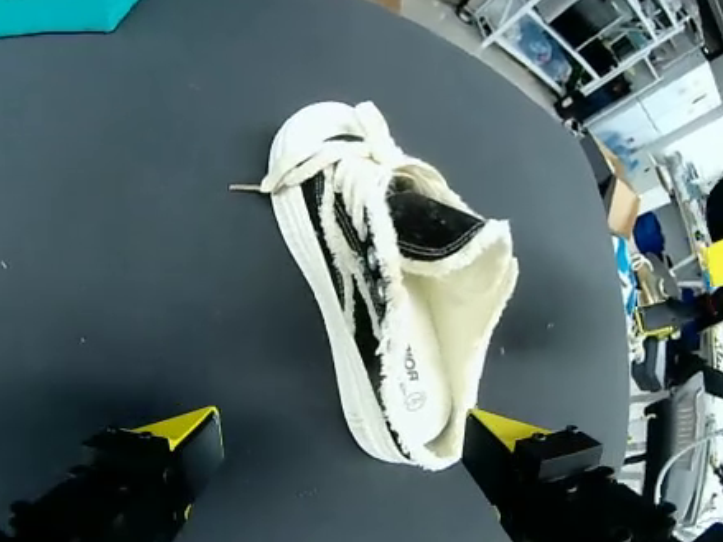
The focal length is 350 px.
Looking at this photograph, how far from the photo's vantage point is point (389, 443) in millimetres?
196

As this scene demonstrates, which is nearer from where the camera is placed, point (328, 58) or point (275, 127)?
point (275, 127)

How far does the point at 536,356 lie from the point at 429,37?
472 mm

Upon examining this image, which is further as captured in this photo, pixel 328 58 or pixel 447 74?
pixel 447 74

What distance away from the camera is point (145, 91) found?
21.1cm

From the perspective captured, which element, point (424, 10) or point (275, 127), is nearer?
point (275, 127)

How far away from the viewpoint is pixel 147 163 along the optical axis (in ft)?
0.653

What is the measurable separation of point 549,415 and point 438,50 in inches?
20.11

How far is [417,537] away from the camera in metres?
0.212

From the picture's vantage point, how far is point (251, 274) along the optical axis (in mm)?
215

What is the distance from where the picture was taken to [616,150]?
286.5 centimetres

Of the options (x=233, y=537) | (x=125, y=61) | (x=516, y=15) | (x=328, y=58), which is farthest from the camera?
(x=516, y=15)

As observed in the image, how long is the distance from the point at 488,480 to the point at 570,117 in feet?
12.756

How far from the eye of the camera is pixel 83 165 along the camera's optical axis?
175 millimetres

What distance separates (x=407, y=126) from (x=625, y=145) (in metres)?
4.014

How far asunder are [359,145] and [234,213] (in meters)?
0.095

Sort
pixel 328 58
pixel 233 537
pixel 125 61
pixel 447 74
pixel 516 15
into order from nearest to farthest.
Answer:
pixel 233 537, pixel 125 61, pixel 328 58, pixel 447 74, pixel 516 15

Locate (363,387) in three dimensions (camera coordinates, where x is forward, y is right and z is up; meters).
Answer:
(0.201, 0.001, -0.070)

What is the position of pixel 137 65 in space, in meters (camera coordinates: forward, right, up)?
(0.213, -0.186, 0.180)

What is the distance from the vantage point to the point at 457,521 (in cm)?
23.2

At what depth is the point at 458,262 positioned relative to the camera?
0.481 feet

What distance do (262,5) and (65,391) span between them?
0.413m

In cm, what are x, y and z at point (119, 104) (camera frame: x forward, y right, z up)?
(19.8, -18.3, 13.2)
